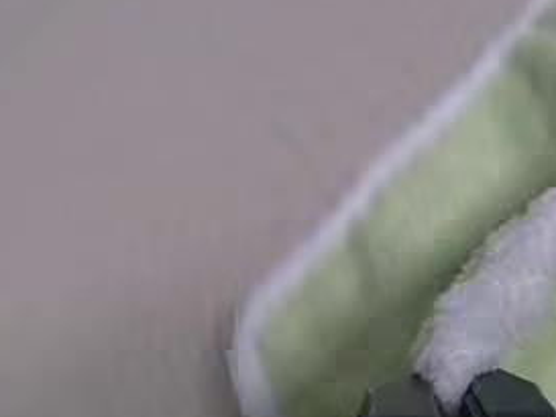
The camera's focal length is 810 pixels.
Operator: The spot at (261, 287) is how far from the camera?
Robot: Around 19.2cm.
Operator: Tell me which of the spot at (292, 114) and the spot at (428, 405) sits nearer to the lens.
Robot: the spot at (428, 405)
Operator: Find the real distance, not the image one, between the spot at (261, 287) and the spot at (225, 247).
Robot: 1.8cm
